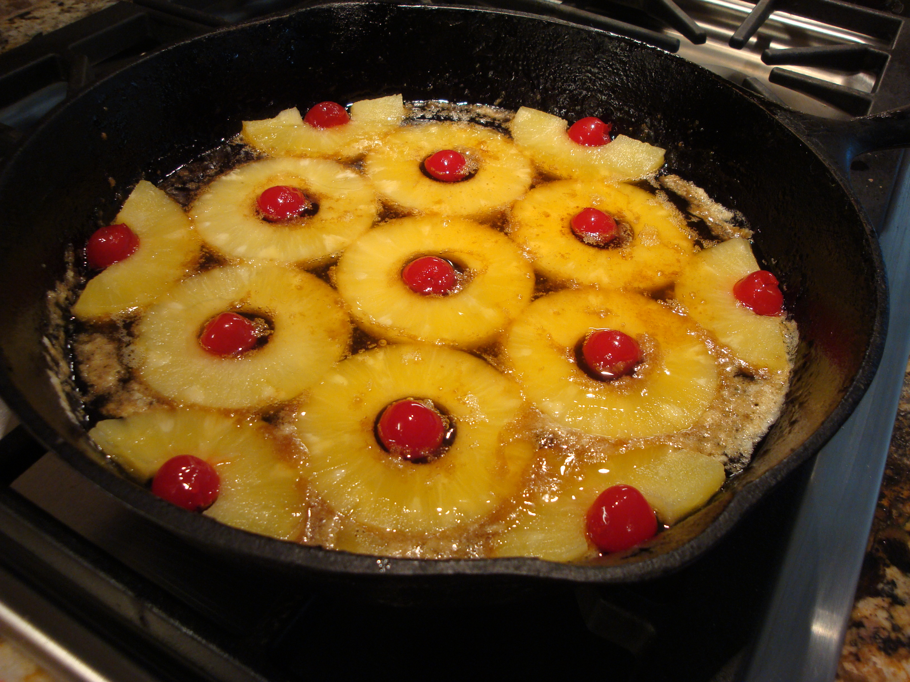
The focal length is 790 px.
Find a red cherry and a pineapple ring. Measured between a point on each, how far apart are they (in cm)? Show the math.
Red cherry: at (621, 519), depth ~ 25.0 cm
Pineapple ring: at (394, 476), depth ~ 27.1 cm
Gap in the image plane ~ 7.4 cm
Depth gap = 27.1 - 25.0 = 2.1 cm
Total distance = sqrt(gap in the image plane**2 + depth gap**2) = sqrt(7.4**2 + 2.1**2) = 7.7 cm
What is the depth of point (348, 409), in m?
0.292
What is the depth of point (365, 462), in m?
0.275
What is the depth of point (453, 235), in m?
0.368
